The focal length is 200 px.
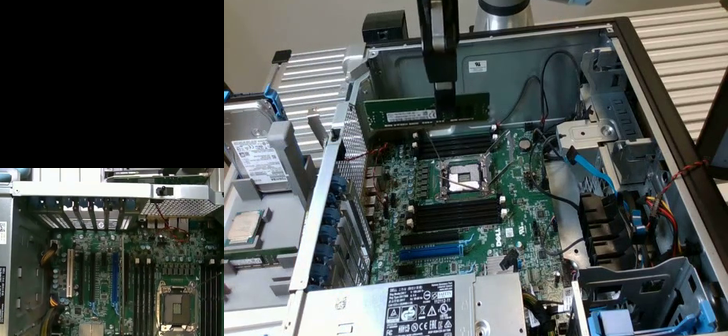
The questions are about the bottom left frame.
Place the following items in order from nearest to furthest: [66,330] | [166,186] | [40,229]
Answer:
[166,186] → [40,229] → [66,330]

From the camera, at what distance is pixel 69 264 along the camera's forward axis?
35.5cm

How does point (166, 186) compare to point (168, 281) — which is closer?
point (166, 186)

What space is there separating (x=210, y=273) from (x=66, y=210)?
28.2cm

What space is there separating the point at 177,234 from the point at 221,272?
108mm

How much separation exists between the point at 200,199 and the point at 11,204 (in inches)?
8.48

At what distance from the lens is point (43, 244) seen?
34.0cm

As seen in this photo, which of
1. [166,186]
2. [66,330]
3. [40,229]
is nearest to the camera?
[166,186]

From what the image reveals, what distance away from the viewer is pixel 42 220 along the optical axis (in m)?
0.31

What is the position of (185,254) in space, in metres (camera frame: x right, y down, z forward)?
(0.137, 0.005, 0.379)

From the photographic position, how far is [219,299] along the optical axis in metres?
0.37

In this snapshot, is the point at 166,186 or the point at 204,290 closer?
the point at 166,186

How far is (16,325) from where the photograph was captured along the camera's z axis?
235 mm

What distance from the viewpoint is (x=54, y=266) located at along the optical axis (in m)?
0.37

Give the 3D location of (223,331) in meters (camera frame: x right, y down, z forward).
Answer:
(0.205, 0.146, 0.362)

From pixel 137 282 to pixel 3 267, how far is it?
0.749 feet

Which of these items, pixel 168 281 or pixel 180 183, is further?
pixel 168 281

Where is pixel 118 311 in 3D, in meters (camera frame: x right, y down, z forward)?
(0.012, 0.107, 0.358)

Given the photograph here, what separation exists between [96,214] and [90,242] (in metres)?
0.10

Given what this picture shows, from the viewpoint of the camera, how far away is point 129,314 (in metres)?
0.36

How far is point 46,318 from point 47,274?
0.323 feet

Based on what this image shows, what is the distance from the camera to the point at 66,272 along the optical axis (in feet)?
1.20

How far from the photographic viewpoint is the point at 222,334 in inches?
14.23
